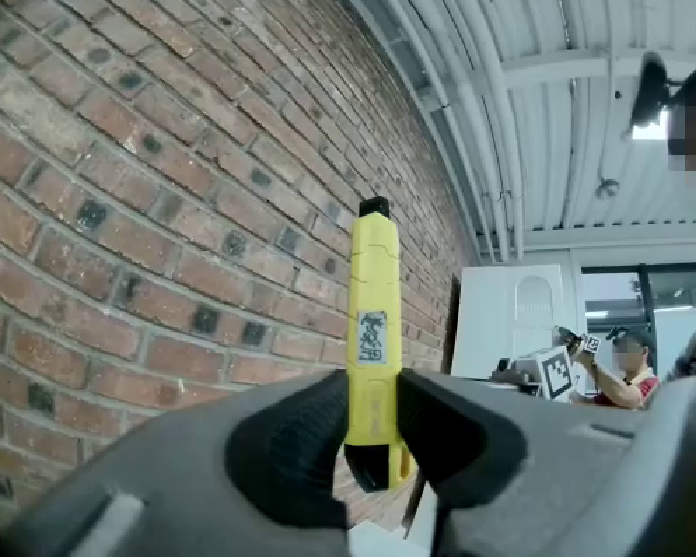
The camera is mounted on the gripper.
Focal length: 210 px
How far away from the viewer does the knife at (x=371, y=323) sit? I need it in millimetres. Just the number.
112
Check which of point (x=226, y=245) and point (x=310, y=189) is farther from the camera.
point (x=310, y=189)
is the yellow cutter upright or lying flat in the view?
it's upright in the view.
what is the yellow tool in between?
it's held between the two black fingers of the gripper.
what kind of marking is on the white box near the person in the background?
it has a black and white square marker pattern, a bit like a qr code.
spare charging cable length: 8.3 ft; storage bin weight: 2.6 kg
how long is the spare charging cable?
the spare charging cable is 8.3 ft long.
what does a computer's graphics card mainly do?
it renders the images and video that get shown on the screen.
